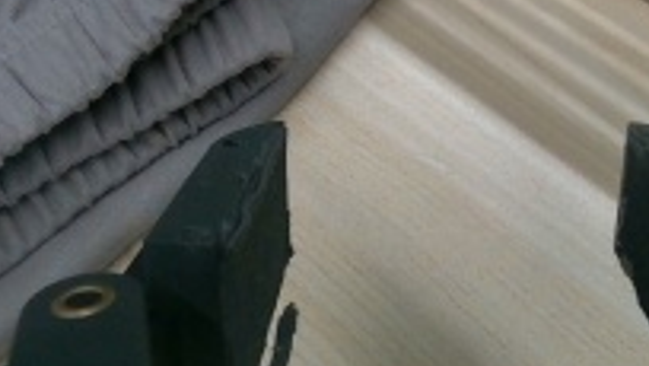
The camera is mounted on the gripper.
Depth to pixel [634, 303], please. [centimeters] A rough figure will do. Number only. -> 14
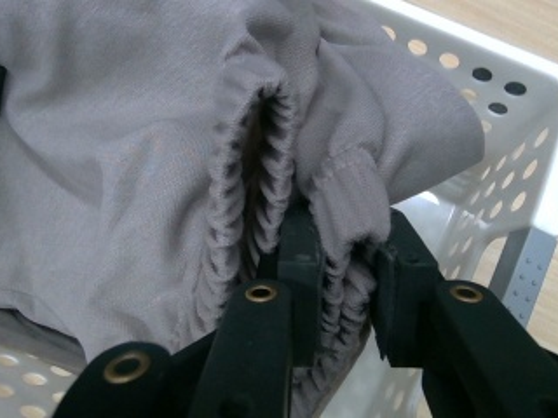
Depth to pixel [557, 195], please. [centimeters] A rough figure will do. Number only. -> 13
